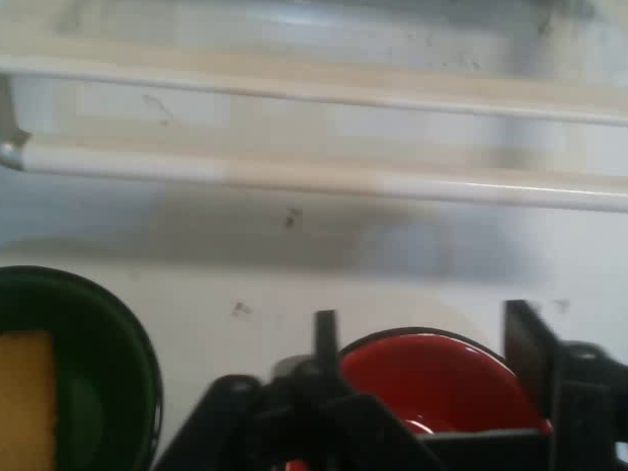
Q1. How much is the distance from the red bowl at pixel (433, 379) to point (495, 142)?
A1. ~0.202 metres

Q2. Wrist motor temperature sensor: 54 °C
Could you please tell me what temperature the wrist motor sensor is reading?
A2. 54 °C

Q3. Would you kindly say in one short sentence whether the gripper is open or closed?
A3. The gripper is open.

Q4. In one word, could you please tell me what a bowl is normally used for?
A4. Eating

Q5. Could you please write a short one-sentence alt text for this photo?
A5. A dark gripper reaches over a pale surface with coloured dishes and pale horizontal bars.

Q6. Kindly provide the distance between point (382, 157) and the green bowl at pixel (109, 375).
A6. ~0.238 metres

Q7. How far does point (502, 184) lie from the point of view of this shot?
A7. ~0.300 metres

